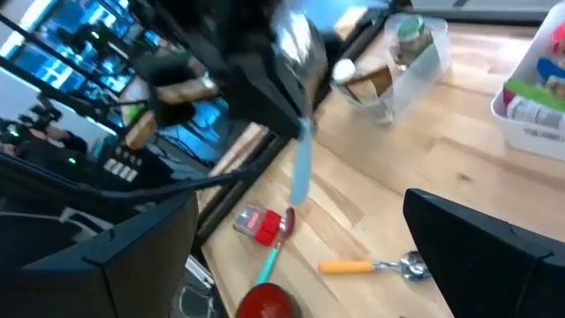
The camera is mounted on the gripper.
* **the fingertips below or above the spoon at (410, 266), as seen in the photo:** above
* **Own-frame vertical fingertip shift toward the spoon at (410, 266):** down
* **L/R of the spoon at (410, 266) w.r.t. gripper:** right
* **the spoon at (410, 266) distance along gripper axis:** 21.1 centimeters
